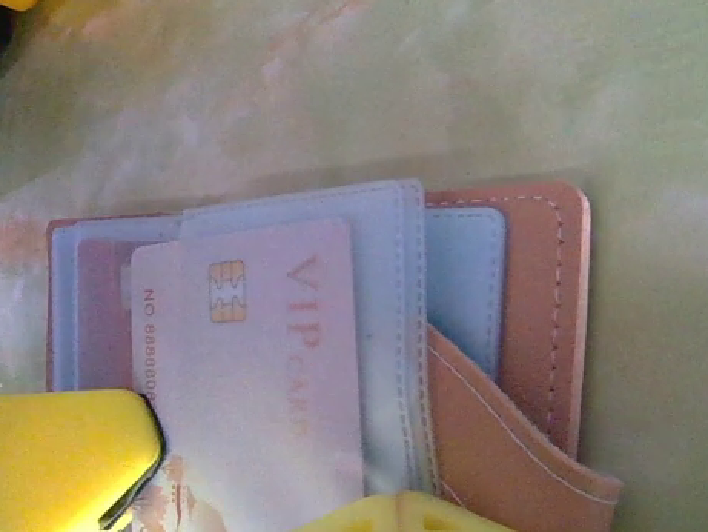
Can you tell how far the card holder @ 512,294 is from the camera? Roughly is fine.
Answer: 9 cm
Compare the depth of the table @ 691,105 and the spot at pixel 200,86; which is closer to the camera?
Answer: the table @ 691,105
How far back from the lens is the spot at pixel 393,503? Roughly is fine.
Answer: 8 cm
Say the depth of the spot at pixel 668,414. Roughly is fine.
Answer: 8 cm
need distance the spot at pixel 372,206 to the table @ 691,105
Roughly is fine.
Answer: 5 cm
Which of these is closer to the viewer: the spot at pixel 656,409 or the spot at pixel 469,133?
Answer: the spot at pixel 656,409
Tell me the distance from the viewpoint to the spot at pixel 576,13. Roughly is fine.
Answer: 9 cm
